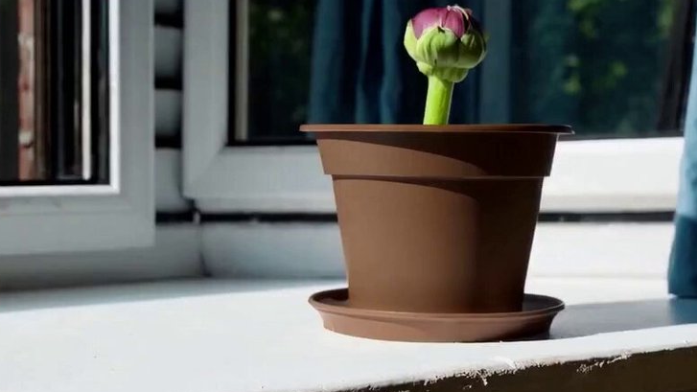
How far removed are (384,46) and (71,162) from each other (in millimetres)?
496

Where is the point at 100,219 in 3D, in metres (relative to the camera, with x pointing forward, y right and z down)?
(1.10, -0.25, 0.02)

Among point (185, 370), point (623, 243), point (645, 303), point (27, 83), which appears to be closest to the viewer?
point (185, 370)

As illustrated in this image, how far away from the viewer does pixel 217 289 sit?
1.07 metres

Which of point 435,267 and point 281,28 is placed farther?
point 281,28

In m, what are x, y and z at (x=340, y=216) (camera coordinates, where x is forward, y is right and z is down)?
(0.76, -0.01, 0.01)

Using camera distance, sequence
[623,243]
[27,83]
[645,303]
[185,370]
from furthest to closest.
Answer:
[27,83] > [623,243] > [645,303] > [185,370]

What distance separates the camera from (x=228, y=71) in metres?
1.25

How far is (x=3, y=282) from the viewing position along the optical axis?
105 cm

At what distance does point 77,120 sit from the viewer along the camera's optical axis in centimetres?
118

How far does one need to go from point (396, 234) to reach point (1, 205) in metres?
0.48

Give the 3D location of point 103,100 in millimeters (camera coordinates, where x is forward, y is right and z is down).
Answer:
(1155, -262, -102)

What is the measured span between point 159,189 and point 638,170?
51 cm

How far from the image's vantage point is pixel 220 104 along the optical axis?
1.23m

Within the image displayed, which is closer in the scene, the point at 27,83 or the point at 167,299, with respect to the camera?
the point at 167,299

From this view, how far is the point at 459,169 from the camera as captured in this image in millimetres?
696

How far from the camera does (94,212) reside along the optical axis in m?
1.10

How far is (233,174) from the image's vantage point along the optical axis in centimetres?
122

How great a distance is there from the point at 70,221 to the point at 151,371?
501mm

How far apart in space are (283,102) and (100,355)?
77 cm

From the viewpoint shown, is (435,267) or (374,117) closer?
(435,267)

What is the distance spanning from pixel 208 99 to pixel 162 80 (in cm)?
6

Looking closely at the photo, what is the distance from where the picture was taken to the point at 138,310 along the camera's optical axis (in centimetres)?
91
